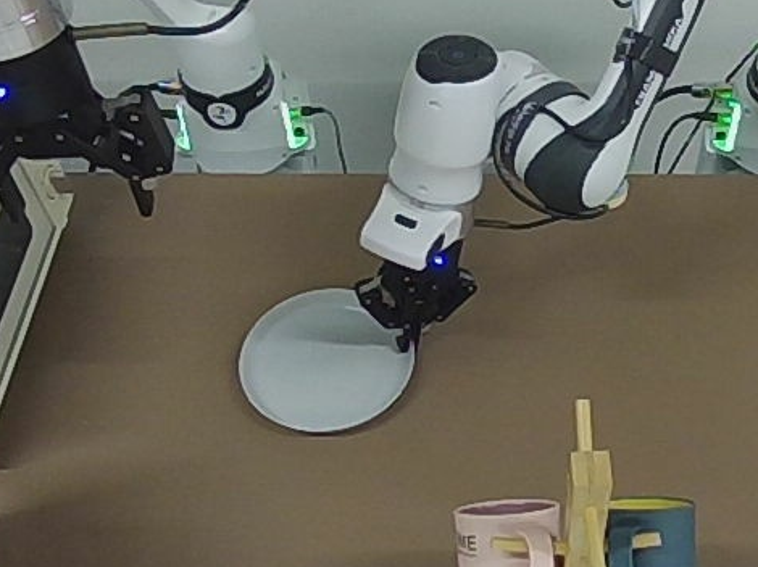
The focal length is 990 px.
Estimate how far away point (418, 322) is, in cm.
105.5
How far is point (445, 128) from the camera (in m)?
0.84
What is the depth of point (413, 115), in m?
0.85
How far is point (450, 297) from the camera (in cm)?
105.0
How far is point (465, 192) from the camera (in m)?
0.91
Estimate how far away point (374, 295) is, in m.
1.01
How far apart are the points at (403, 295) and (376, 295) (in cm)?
2.8
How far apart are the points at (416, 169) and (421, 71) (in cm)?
9.0
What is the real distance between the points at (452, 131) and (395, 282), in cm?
20.5
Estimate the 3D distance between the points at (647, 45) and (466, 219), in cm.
22.9
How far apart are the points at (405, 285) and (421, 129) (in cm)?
20.0
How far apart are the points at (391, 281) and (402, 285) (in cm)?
1.6
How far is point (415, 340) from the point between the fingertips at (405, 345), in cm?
2.1
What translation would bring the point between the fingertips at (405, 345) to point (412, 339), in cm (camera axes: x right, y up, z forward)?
0.9, 0.7, -1.9
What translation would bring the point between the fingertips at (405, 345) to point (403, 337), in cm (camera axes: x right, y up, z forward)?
0.1, 0.9, -2.2
